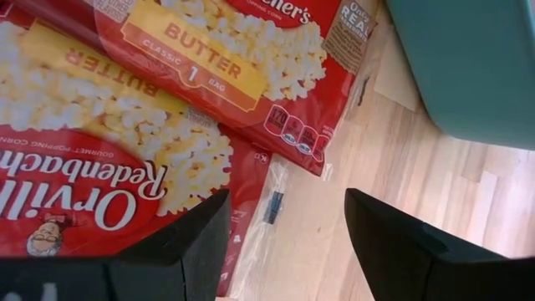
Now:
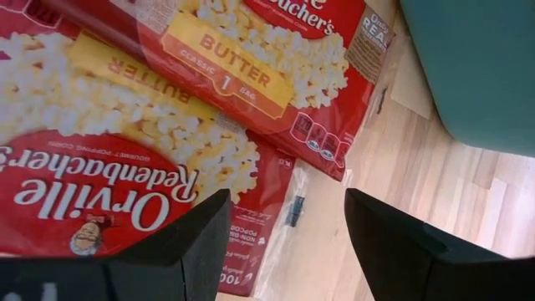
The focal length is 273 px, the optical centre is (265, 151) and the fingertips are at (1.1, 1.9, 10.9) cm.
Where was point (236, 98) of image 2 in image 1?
[205, 90]
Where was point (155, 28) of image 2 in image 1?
[115, 17]
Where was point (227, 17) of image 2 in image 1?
[194, 5]
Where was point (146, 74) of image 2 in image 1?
[109, 66]
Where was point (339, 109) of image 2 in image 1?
[317, 101]
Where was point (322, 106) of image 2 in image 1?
[298, 98]
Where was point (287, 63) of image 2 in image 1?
[259, 53]
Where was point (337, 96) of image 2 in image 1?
[314, 87]
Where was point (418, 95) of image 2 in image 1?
[403, 86]
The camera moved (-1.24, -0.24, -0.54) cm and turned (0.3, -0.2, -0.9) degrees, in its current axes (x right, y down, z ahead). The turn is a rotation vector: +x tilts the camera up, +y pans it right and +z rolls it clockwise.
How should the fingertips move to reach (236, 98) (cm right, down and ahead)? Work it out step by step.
In image 1: (205, 90)
Lens distortion: small
With the camera's turn undone = (205, 90) rotated by (-0.3, 0.2, 0.9) degrees = (207, 91)
Disparity in x = 207 − 236 = -29 px
Pixels from centre = 207 − 265 = -58 px
Depth = (focal length × move right − pixels from centre × move ahead) ÷ disparity = (273 × (-1.24) − (-58) × (-0.54)) ÷ (-29) = (-338.52 − 31.32) ÷ (-29) = -369.84 ÷ (-29) = 12.8 cm
Right of the camera = (x − centre x) × depth ÷ focal length = (236 − 265) × 12.8 ÷ 273 = -1.4 cm
Down from the camera = (y − centre y) × depth ÷ focal length = (98 − 151) × 12.8 ÷ 273 = -2.5 cm
From the fingertips = (right, down, depth) − fingertips = (-1.4, -2.5, 12.8) − (1.1, 1.9, 10.9) = (-2.5, -4.4, 1.9) cm
Between the fingers? no
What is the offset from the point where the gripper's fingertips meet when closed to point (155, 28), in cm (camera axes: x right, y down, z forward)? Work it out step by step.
In image 1: (115, 17)
Lens distortion: small
With the camera's turn undone = (115, 17) rotated by (-0.3, 0.2, 0.9) degrees = (119, 17)
Disparity in x = 119 − 155 = -36 px
Pixels from centre = 119 − 265 = -146 px
Depth = (focal length × move right − pixels from centre × move ahead) ÷ disparity = (273 × (-1.24) − (-146) × (-0.54)) ÷ (-36) = (-338.52 − 78.84) ÷ (-36) = -417.36 ÷ (-36) = 11.6 cm
Right of the camera = (x − centre x) × depth ÷ focal length = (155 − 265) × 11.6 ÷ 273 = -4.7 cm
Down from the camera = (y − centre y) × depth ÷ focal length = (28 − 151) × 11.6 ÷ 273 = -5.2 cm
From the fingertips = (right, down, depth) − fingertips = (-4.7, -5.2, 11.6) − (1.1, 1.9, 10.9) = (-5.8, -7.1, 0.7) cm
Between the fingers? no
